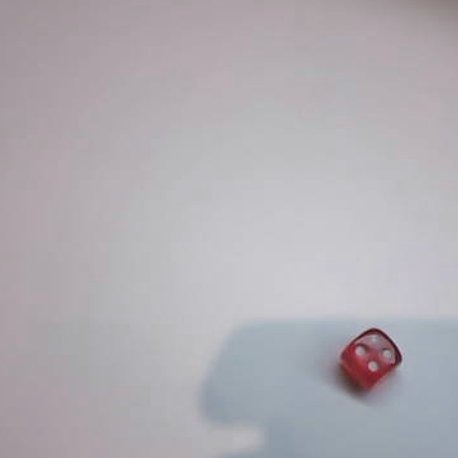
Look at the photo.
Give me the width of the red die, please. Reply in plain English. In reality, the red die is 1.4 centimetres wide.
